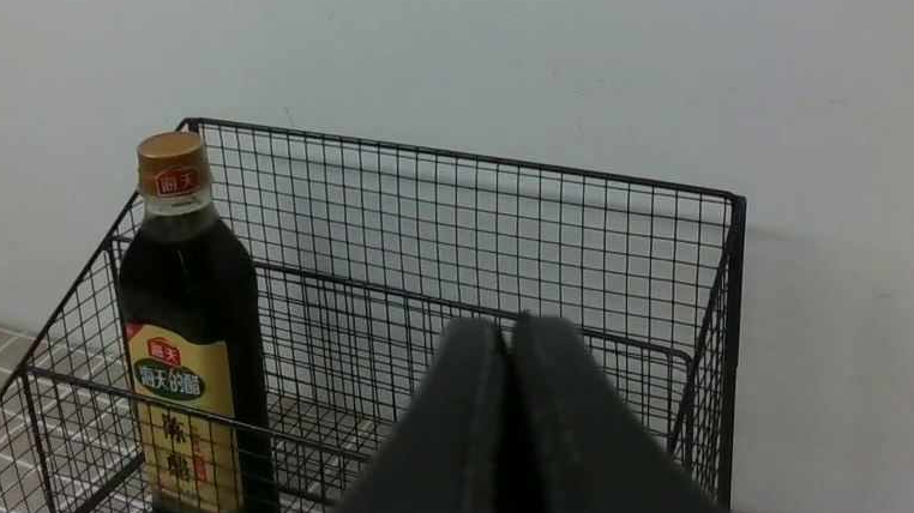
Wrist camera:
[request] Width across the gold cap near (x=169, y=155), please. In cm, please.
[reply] About 3.4 centimetres
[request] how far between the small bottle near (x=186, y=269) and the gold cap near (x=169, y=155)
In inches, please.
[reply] About 2.4 inches
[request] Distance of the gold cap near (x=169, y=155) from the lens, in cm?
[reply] About 55.3 centimetres
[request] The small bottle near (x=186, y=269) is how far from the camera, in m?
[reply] About 0.561 metres
